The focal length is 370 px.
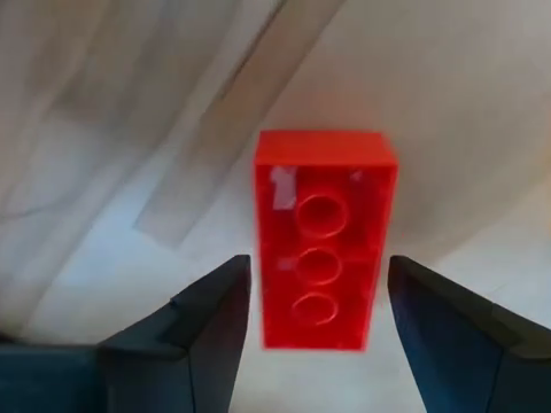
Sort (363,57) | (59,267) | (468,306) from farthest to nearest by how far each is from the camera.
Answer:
(59,267)
(363,57)
(468,306)

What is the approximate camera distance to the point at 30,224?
0.128 m

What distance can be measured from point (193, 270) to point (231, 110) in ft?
0.206

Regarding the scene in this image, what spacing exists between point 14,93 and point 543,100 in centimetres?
14.4

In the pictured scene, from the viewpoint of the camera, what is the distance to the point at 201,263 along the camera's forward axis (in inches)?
5.31

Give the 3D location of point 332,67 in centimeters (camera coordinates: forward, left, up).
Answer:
(9.6, -1.5, 3.6)

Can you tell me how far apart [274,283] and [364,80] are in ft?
0.198

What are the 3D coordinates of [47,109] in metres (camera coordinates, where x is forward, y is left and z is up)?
(0.105, 0.063, 0.027)

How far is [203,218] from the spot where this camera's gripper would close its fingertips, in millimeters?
45

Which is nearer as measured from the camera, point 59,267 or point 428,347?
point 428,347

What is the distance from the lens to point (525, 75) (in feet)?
0.309

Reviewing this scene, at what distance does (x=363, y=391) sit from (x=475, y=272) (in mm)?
85

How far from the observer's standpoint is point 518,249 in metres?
0.126

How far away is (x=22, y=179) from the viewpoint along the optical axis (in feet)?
0.386

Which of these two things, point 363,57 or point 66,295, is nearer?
point 363,57

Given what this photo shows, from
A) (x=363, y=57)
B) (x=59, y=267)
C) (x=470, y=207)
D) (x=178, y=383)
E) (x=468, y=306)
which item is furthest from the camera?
(x=59, y=267)

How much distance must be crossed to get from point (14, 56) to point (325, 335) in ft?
0.376

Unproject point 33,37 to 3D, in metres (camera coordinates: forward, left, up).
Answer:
(0.095, 0.060, 0.042)

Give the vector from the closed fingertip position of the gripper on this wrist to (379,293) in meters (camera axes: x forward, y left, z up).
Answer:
(0.031, -0.025, -0.013)

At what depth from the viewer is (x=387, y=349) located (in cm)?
15.8

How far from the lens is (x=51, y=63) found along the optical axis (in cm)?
9.9

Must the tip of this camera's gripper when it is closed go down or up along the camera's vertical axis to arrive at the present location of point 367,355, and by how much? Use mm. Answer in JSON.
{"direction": "down", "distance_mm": 45}

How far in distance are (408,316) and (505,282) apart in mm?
69

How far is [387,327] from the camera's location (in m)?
0.150

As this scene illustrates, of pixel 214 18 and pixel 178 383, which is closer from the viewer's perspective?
pixel 178 383

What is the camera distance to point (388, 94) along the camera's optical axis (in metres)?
0.099

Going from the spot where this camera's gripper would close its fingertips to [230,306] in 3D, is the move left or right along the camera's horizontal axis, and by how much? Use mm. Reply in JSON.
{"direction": "left", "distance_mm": 25}
